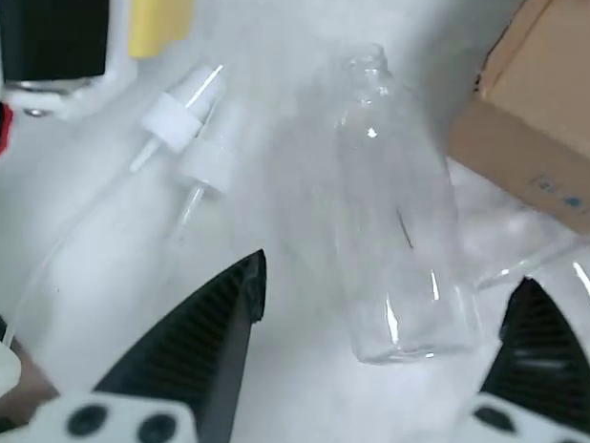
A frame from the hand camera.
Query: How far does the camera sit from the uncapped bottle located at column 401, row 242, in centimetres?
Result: Looks like 18.4 cm.
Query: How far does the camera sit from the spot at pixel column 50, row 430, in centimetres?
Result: Looks like 7.0 cm.
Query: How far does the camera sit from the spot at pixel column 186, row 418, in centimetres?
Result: Looks like 7.3 cm.
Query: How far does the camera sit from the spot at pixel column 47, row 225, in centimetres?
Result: Looks like 21.8 cm.
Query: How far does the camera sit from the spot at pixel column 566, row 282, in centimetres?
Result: Looks like 16.8 cm.
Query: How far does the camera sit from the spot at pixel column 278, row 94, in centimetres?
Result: Looks like 21.2 cm.
